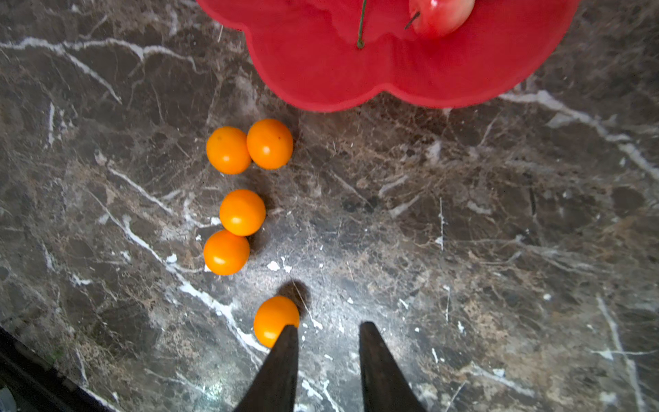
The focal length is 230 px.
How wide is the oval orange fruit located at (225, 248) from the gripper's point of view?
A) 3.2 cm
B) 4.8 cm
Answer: A
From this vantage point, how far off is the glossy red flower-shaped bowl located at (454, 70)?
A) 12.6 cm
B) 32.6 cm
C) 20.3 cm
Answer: A
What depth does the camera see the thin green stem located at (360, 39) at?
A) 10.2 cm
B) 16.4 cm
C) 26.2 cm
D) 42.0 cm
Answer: B
